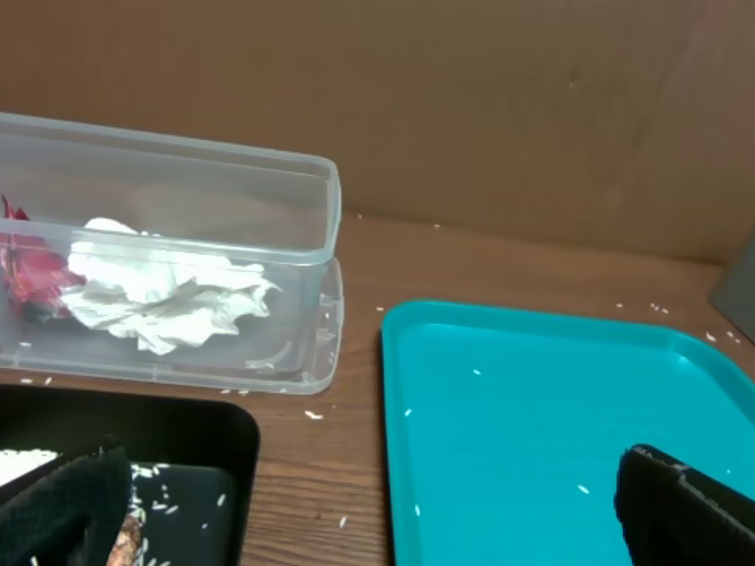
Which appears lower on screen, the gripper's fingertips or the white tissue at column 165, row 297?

The gripper's fingertips.

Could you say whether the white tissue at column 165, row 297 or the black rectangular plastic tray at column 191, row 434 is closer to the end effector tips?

black rectangular plastic tray

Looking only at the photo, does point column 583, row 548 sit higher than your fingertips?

No.

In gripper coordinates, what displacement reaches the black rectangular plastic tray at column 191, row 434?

9.7 cm to the left, then 11.6 cm down, then 13.5 cm forward.

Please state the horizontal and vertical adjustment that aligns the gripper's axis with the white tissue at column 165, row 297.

13.1 cm to the left, then 7.6 cm down.

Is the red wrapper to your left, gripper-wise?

Yes.

